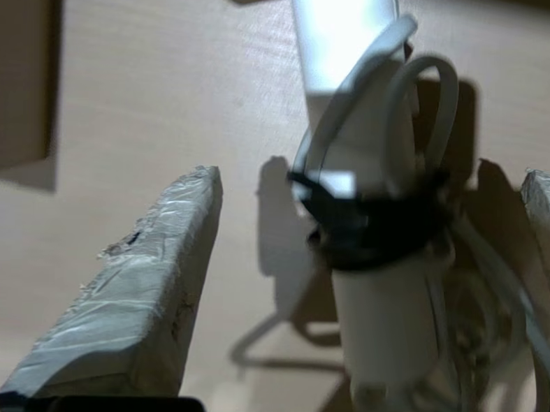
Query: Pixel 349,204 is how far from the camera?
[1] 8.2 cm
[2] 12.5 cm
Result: 2
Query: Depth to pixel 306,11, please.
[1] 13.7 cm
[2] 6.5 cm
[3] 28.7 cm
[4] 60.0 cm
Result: 1
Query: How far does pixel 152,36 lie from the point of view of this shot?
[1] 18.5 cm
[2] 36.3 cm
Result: 1
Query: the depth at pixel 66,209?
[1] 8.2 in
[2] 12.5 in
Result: 1
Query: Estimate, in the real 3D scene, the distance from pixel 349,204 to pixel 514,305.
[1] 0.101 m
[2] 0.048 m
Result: 1
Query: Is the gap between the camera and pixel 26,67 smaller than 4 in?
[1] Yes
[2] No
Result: 2
